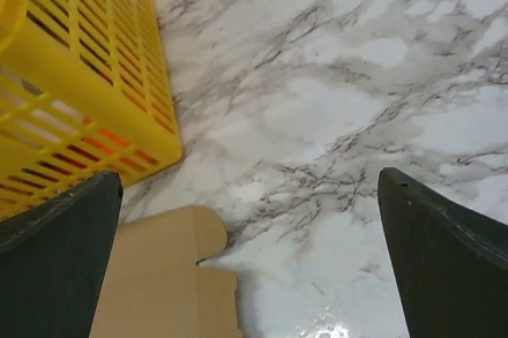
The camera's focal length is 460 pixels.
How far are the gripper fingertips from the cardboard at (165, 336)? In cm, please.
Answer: Roughly 27.3 centimeters.
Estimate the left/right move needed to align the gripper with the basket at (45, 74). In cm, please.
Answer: Left: 12.2 centimeters.
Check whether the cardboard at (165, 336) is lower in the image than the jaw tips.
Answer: Yep.
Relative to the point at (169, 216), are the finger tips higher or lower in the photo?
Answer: Higher.
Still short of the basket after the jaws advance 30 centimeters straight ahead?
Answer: Nope.
